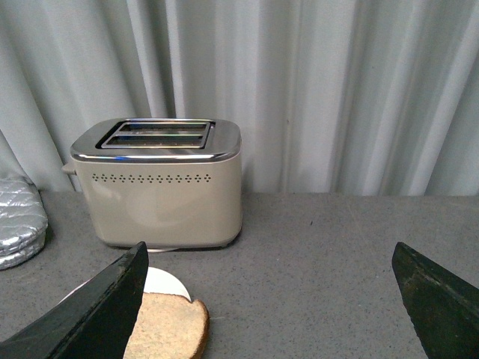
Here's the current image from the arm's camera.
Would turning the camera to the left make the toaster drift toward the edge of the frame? no
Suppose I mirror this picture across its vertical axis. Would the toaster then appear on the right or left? right
